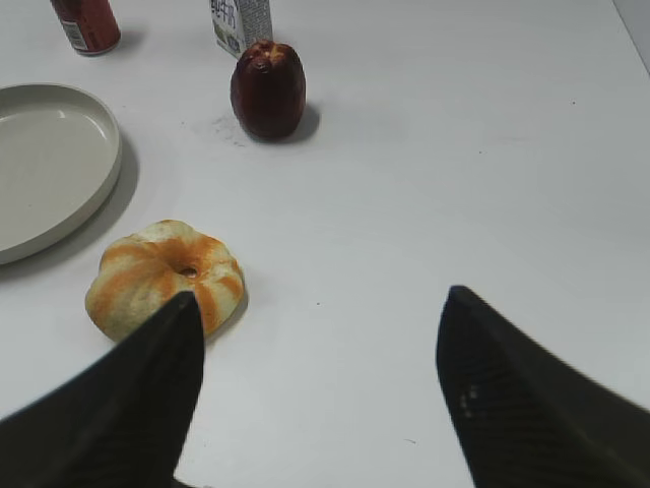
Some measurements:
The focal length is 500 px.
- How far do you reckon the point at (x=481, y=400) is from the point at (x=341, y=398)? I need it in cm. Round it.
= 25
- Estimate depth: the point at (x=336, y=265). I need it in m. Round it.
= 0.39
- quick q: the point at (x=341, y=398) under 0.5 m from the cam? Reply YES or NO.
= YES
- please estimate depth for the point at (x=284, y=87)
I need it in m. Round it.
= 0.44
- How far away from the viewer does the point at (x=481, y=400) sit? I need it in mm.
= 97
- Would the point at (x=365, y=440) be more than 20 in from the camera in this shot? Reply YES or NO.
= NO
